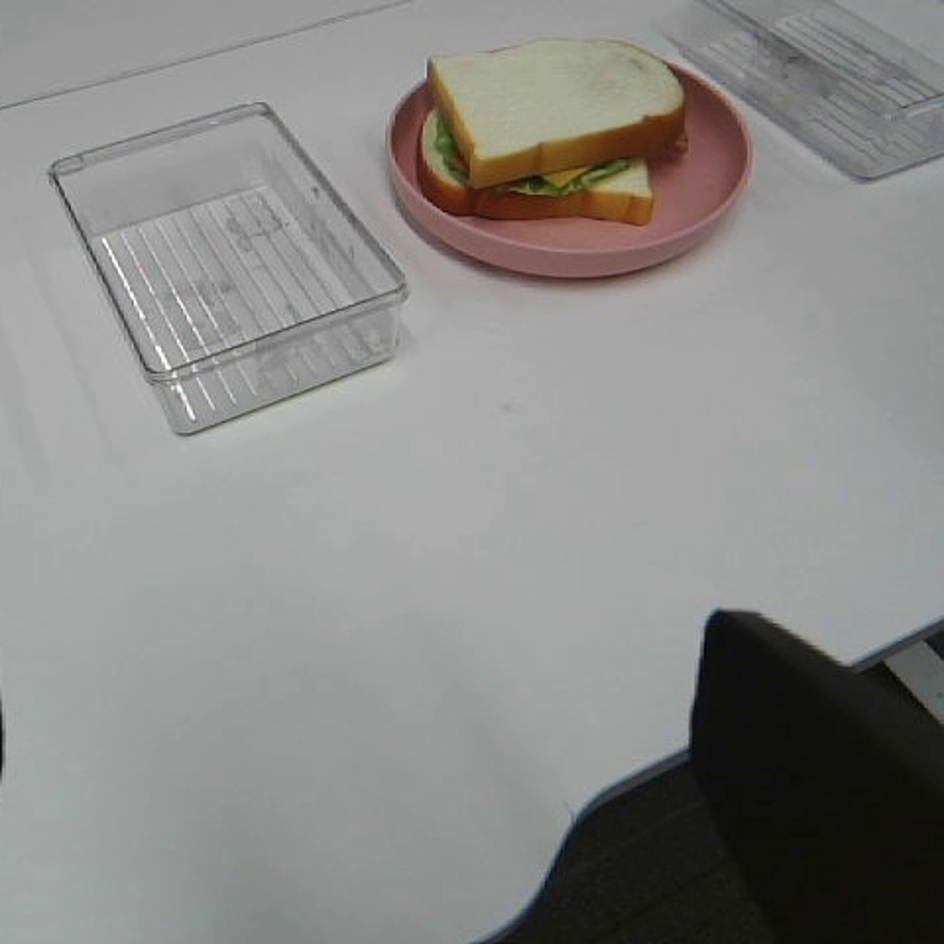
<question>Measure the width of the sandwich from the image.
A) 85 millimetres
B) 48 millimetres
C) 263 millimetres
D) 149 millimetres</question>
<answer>D</answer>
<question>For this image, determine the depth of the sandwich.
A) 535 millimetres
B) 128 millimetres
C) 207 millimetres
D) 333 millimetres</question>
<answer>A</answer>
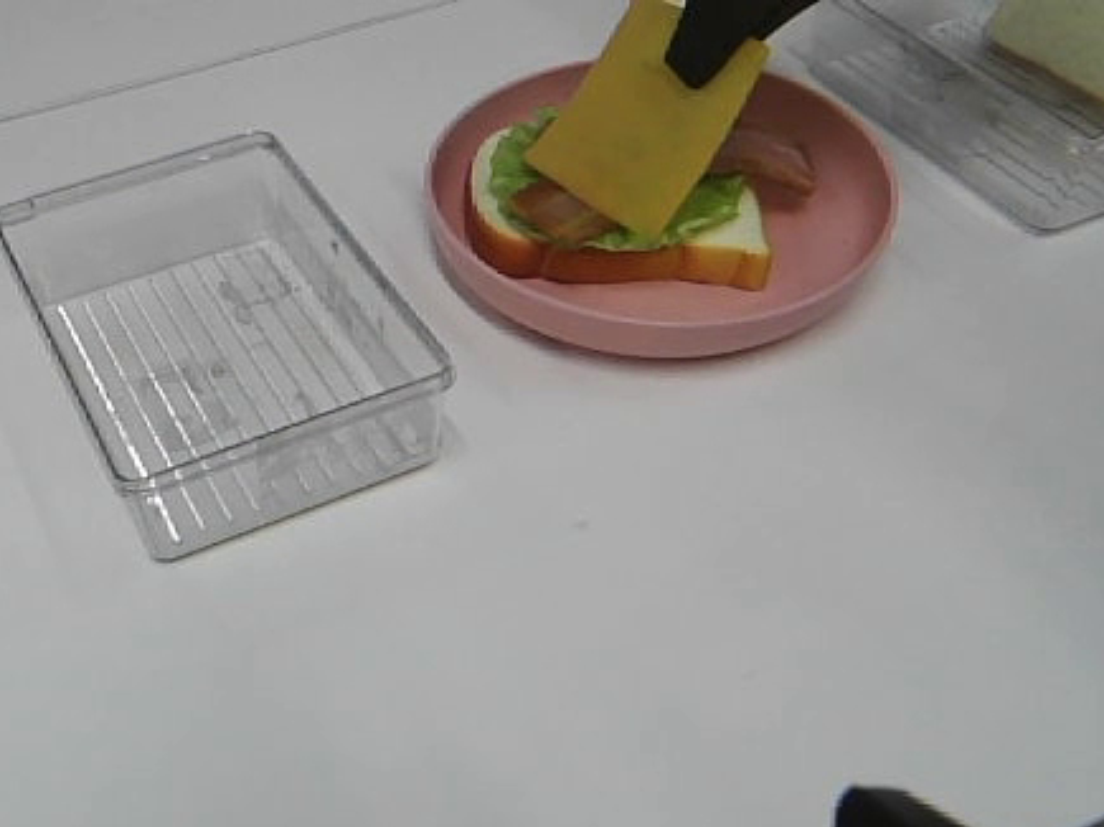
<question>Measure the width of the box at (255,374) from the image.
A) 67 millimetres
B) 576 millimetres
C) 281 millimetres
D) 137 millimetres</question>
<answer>D</answer>
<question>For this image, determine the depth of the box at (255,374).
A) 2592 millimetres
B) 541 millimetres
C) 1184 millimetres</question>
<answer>B</answer>
